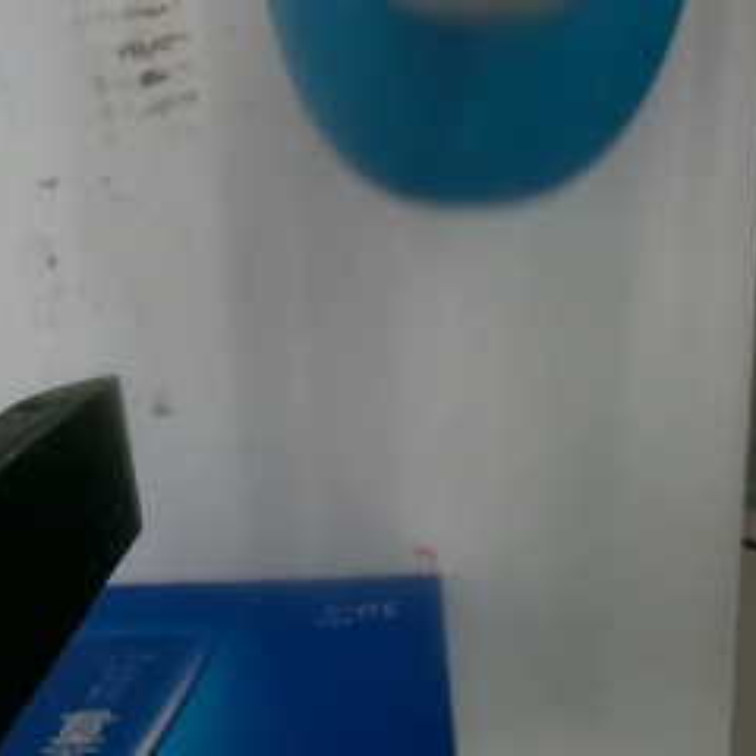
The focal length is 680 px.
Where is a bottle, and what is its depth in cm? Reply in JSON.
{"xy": [474, 96], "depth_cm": 26.3}
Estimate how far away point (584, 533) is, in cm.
30.8
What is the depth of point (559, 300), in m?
0.283
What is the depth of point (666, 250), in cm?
27.7
